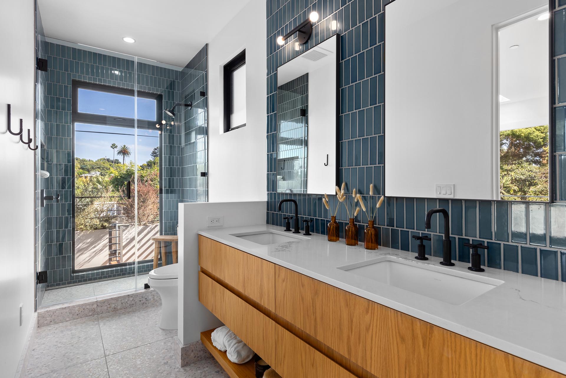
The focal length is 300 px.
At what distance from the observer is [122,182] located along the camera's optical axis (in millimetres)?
3020

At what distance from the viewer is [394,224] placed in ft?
4.65

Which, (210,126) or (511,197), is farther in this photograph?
(210,126)

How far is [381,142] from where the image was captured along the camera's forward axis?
1.48 metres

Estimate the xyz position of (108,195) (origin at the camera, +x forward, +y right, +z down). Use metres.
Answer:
(2.96, -1.73, 0.07)

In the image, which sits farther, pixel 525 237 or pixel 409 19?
pixel 409 19

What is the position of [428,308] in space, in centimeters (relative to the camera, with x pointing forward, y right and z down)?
(72, 35, 28)

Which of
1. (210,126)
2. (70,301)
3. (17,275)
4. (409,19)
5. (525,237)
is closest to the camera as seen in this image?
(525,237)

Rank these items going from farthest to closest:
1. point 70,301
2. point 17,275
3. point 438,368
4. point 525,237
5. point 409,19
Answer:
point 70,301, point 17,275, point 409,19, point 525,237, point 438,368

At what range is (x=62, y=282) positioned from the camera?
111 inches

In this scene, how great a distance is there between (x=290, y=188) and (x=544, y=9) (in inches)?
59.0

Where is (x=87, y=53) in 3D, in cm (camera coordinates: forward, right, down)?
(321, -208, -145)

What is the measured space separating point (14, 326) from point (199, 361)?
1.05 m

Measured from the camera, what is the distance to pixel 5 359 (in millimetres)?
1417

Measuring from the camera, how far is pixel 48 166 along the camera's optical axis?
2.73 metres

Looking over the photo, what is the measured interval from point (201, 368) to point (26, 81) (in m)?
2.26

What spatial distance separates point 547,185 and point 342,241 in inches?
35.7

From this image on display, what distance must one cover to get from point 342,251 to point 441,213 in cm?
44

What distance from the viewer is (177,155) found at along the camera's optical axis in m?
3.31

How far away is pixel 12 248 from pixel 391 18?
2251mm

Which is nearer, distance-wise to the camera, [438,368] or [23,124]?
[438,368]

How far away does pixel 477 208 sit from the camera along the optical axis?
1125 mm

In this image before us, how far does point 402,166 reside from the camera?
1.37 meters
